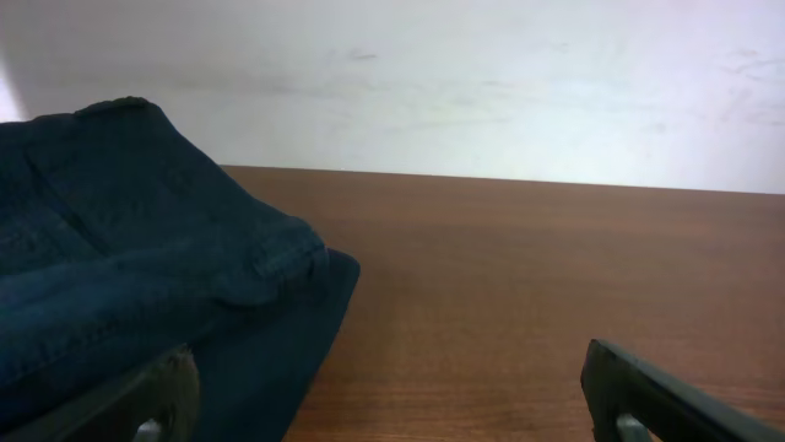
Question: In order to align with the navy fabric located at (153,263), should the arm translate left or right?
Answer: For the navy fabric located at (153,263), it's left.

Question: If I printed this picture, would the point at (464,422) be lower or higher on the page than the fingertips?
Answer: In the picture, the point at (464,422) appears lower than the fingertips.

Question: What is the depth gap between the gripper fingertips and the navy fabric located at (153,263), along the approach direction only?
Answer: About 0.088 m.

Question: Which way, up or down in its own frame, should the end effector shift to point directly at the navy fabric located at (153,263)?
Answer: Move down.

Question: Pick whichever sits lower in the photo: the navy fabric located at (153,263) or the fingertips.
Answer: In the photo, the fingertips appear lower than the navy fabric located at (153,263).

